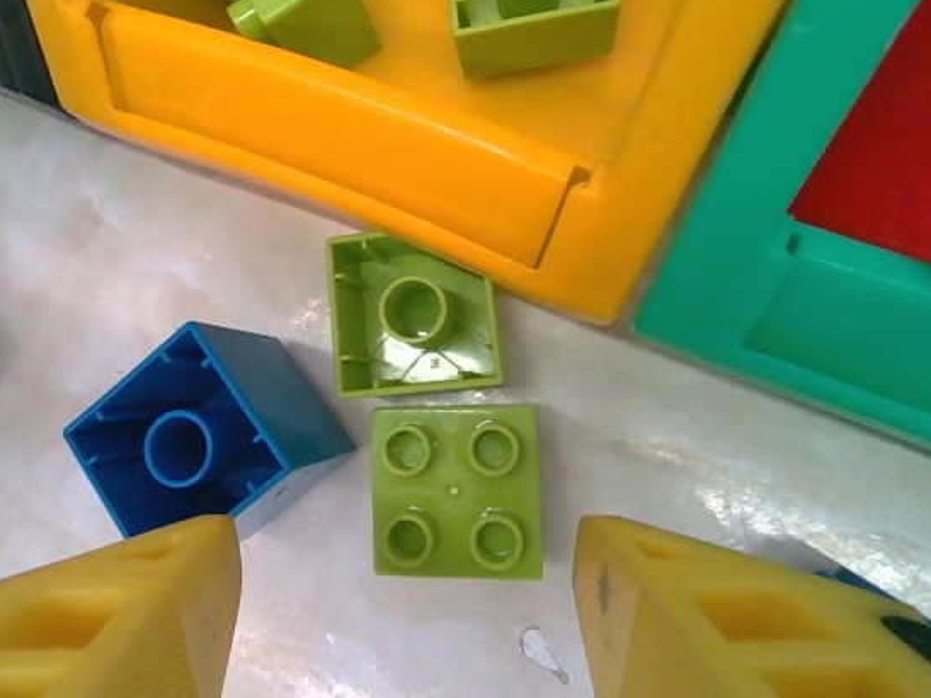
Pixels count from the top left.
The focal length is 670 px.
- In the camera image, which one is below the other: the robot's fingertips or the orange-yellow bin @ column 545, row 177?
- The robot's fingertips appear below the orange-yellow bin @ column 545, row 177 in the camera image.
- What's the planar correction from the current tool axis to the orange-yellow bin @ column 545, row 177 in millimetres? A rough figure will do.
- Shift 21 millimeters to the right and 44 millimeters up.
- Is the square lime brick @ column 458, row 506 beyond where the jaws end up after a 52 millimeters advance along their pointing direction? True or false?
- False
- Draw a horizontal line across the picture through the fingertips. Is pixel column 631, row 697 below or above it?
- Pixel column 631, row 697 appears below the fingertips in the picture.
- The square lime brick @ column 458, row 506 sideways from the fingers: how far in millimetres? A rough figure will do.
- Maybe 10 millimeters to the right.
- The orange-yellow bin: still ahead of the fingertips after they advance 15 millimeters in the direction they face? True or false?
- True
